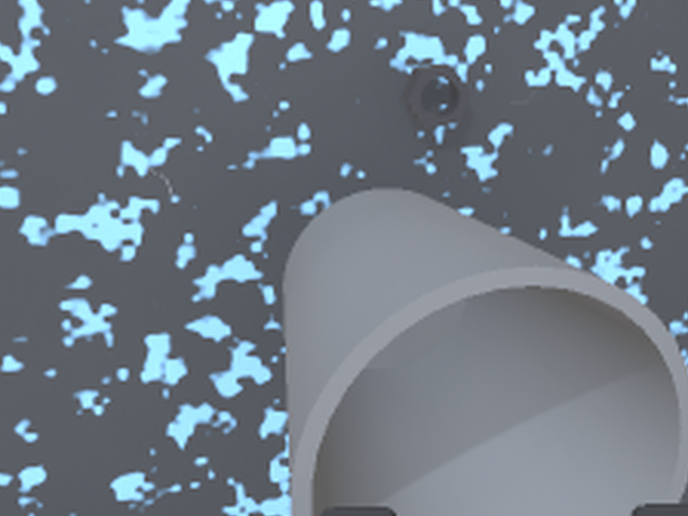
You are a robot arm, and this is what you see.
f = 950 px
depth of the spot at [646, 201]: 0.234 metres
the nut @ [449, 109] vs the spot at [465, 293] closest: the spot at [465, 293]
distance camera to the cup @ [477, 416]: 0.205 metres
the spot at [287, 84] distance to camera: 0.209 metres
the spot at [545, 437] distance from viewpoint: 0.186 metres
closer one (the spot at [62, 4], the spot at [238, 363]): the spot at [62, 4]
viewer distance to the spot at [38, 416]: 0.223 metres
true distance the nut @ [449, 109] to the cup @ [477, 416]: 0.069 metres
